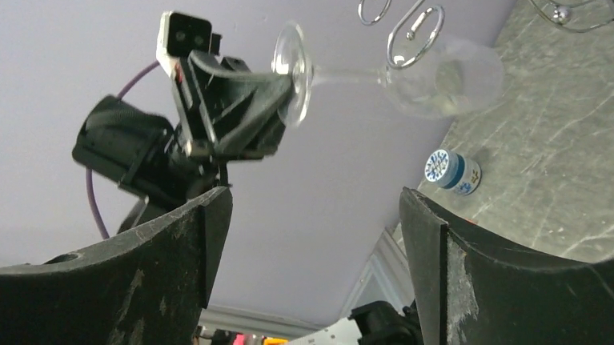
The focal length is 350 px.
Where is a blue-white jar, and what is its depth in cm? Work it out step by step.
Pixel: (451, 169)
Endpoints: (427, 161), (479, 183)
Apparent span = √((479 − 427)² + (183 − 161)²) = 56 px
Real span ≈ 9.1 cm
Distance = focal length × real span / apparent span = 350 × 9.1 / 56 = 56.9 cm
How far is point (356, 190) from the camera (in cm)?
73.8
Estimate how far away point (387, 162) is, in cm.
73.0
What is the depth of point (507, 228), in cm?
50.2
